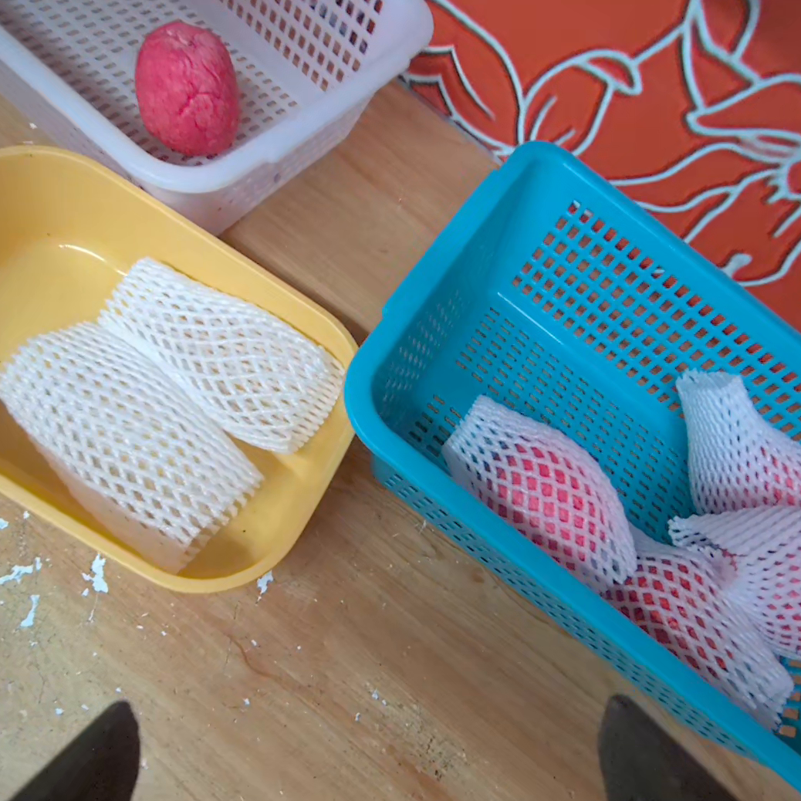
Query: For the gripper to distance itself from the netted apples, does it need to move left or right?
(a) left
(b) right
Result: a
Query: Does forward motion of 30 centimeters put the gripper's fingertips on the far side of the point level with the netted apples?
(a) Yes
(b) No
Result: a
